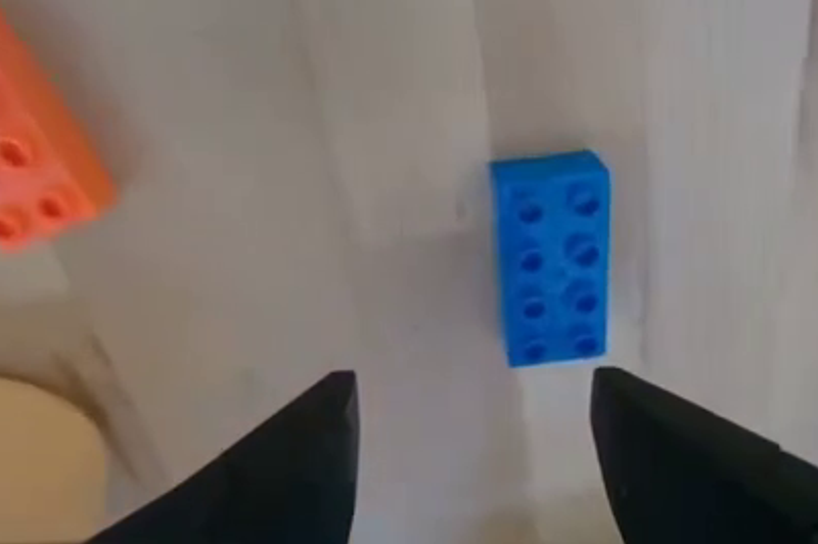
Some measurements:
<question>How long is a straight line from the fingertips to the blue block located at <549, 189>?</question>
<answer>9.6 cm.</answer>
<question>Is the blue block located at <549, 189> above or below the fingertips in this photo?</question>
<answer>Above.</answer>
